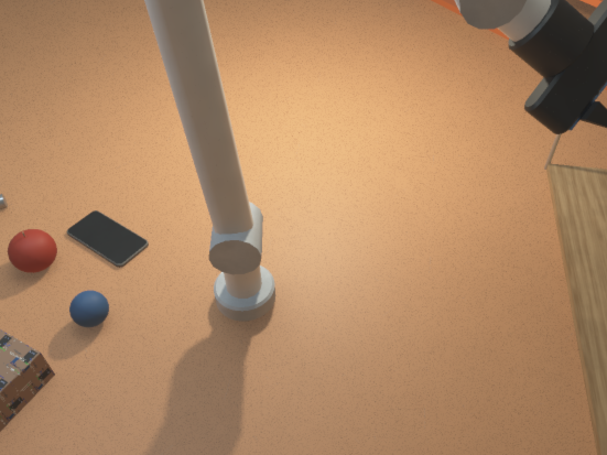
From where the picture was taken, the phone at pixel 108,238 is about 39.7 inches away.
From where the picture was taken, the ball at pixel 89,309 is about 33.5 inches away.
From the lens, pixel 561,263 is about 37.7 inches away.
